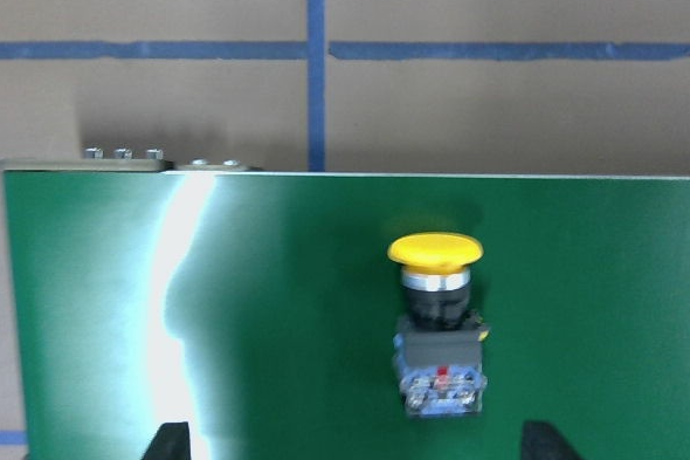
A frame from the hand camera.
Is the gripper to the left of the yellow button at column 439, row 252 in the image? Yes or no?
Yes
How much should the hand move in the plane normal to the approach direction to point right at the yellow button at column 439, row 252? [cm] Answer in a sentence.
It's 4.1 centimeters right and 4.1 centimeters up in the gripper's frame.
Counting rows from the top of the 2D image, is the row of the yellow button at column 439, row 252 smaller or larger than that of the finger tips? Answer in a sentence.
The row number is smaller for the yellow button at column 439, row 252.
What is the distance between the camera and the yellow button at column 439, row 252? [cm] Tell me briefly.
Roughly 24.2 centimeters.
